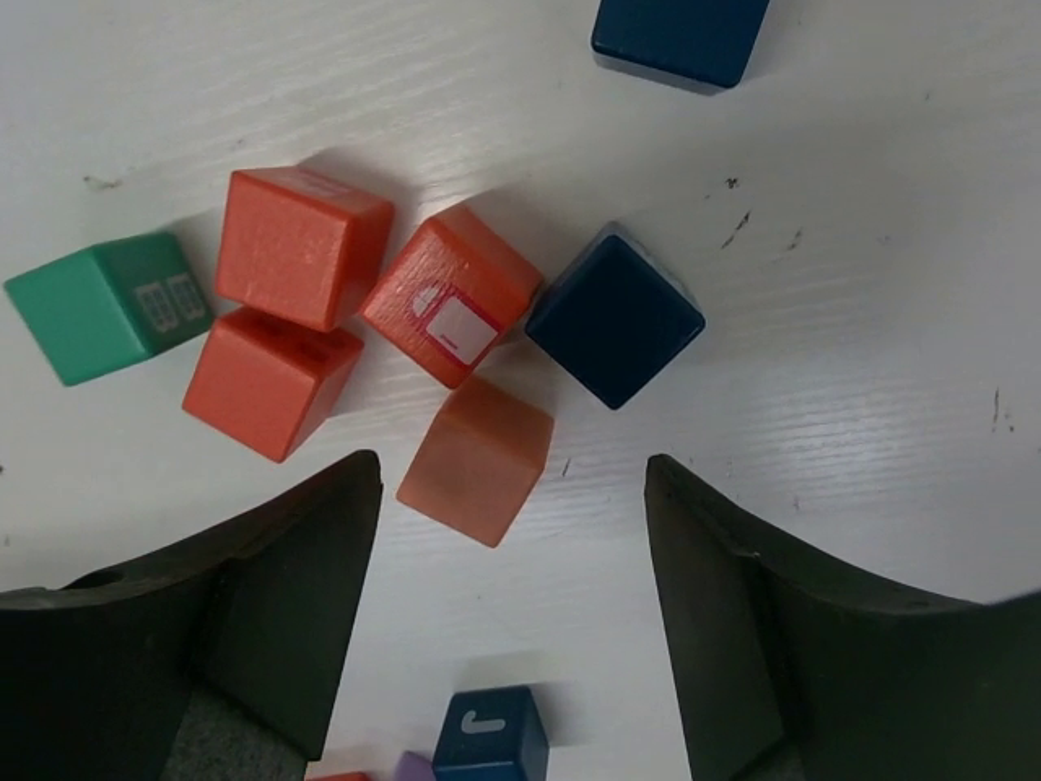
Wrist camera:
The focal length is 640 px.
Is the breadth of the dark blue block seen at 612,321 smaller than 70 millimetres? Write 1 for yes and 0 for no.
1
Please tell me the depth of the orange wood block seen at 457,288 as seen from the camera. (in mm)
about 140 millimetres
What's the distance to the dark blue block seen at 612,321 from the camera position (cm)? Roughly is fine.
about 14 centimetres
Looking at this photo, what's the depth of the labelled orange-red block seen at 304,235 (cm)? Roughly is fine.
about 14 centimetres
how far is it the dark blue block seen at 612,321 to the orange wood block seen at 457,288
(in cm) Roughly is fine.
about 3 centimetres
